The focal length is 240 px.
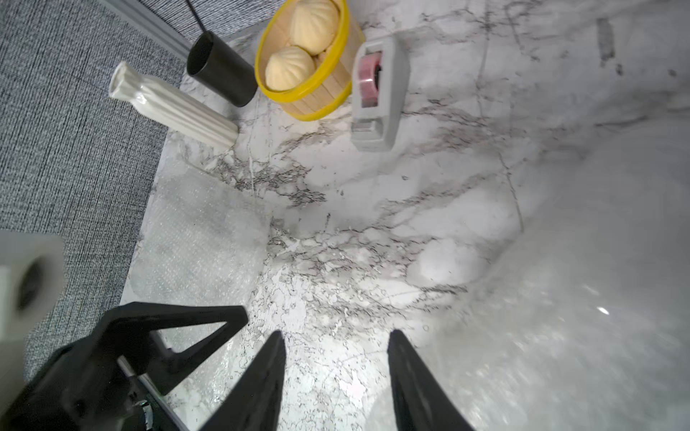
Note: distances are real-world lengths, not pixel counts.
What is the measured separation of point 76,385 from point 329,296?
0.736ft

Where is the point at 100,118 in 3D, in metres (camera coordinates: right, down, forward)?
(-0.555, -0.200, 0.567)

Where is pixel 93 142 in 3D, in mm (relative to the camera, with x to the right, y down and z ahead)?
(-568, -146, 564)

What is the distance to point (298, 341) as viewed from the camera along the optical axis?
1.055 ft

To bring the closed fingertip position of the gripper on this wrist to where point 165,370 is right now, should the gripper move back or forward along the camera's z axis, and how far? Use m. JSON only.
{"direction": "forward", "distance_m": 0.070}

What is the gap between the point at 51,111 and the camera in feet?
1.67

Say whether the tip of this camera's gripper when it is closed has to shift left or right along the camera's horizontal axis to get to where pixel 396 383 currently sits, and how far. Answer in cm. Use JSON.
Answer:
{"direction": "right", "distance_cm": 2.0}

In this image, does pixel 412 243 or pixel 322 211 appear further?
pixel 322 211

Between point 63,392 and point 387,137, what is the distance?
1.022 feet

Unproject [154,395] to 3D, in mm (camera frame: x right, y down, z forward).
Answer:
(-123, 117, 163)

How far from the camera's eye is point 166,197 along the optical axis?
23.07 inches

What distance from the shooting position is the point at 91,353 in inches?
5.68

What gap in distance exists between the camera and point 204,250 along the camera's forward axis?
46.6 centimetres

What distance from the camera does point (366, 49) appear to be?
29.3 cm

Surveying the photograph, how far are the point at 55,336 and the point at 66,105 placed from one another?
1.625 ft

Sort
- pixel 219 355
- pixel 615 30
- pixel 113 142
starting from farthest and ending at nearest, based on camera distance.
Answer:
pixel 113 142
pixel 219 355
pixel 615 30

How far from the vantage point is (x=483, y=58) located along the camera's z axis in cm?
26.9

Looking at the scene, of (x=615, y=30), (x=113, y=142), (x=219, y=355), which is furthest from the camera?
(x=113, y=142)

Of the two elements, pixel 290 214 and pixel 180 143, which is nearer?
pixel 290 214

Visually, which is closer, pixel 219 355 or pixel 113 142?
pixel 219 355

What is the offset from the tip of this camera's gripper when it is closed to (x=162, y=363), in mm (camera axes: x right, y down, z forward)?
(-119, 47, 70)

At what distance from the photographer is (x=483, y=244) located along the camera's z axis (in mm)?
237

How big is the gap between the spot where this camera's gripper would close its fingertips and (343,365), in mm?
225

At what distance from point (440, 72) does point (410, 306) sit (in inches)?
10.13

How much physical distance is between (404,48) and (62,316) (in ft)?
2.93

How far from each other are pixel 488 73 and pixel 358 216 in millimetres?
207

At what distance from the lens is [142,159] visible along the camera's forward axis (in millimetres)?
638
